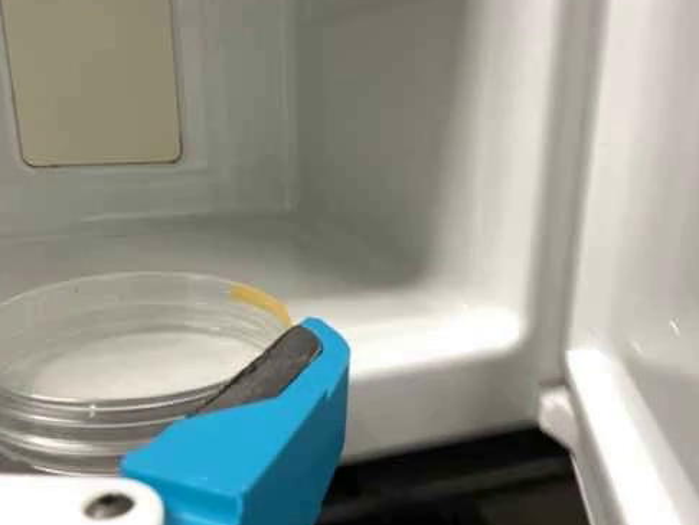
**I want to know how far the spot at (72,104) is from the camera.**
36.5 centimetres.

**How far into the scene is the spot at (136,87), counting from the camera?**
37.4 centimetres.

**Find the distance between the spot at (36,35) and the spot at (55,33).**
1.0 centimetres.

